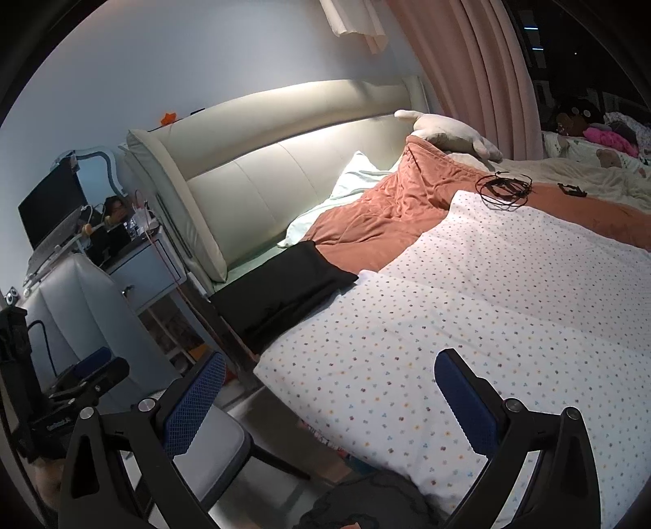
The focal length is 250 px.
**From where this photo was taken, how far away is pixel (x=421, y=95), in inches?**
About 51.7 in.

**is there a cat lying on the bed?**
no, there's no cat on the bed.

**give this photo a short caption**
robot gripper beside an unmade bed

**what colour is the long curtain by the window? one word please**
pink

